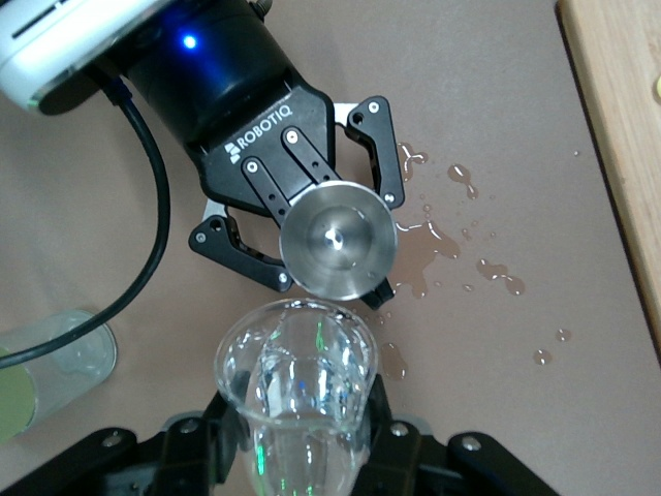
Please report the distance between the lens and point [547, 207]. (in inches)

Maybe 11.1 in.

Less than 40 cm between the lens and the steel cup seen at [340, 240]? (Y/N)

Y

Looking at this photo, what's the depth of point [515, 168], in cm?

Around 28.3 cm.

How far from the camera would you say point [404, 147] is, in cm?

29.2 cm.

